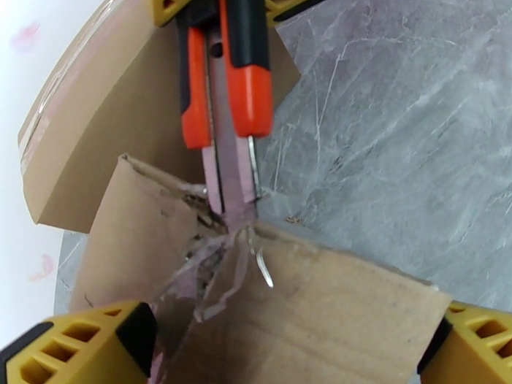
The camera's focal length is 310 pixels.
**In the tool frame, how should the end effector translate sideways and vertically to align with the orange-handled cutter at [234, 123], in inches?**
left: 0.7; up: 2.2

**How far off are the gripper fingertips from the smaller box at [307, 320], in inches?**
0.6

